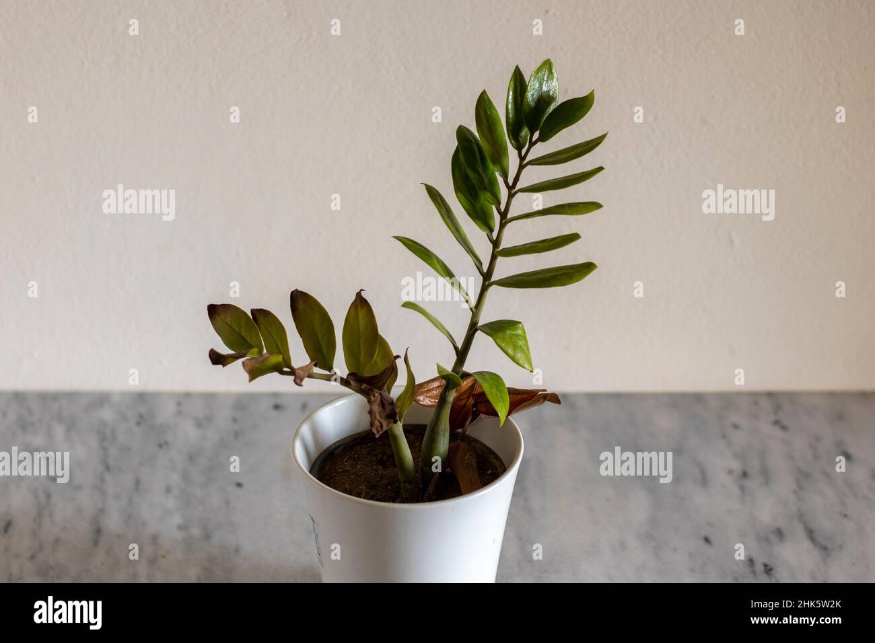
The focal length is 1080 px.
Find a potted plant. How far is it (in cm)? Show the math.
Pixel: (445, 413)
Edge pixels: (347, 578), (543, 63)
Size in pixels = √((543 - 347)² + (578 - 63)²) = 551 px
Real size ≈ 32.2 cm
Depth = focal length · real size / size in pixels = 1080 · 32.2 / 551 = 63.1 cm
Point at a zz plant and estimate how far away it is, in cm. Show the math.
Pixel: (508, 336)
Edge pixels: (365, 395), (589, 95)
Size in pixels = √((589 - 365)² + (395 - 95)²) = 374 px
Real size ≈ 21.5 cm
Depth = focal length · real size / size in pixels = 1080 · 21.5 / 374 = 62.1 cm
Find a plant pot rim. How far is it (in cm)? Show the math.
Pixel: (402, 505)
Edge pixels: (291, 456), (515, 470)
Size in pixels = √((515 - 291)² + (470 - 456)²) = 224 px
Real size ≈ 13.4 cm
Depth = focal length · real size / size in pixels = 1080 · 13.4 / 224 = 64.6 cm
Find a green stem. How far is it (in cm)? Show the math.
Pixel: (445, 400)
Edge pixels: (422, 486), (530, 137)
Size in pixels = √((530 - 422)² + (486 - 137)²) = 365 px
Real size ≈ 21.9 cm
Depth = focal length · real size / size in pixels = 1080 · 21.9 / 365 = 64.8 cm
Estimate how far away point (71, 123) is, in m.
0.909
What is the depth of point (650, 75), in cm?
89.5
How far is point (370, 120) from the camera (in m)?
0.907
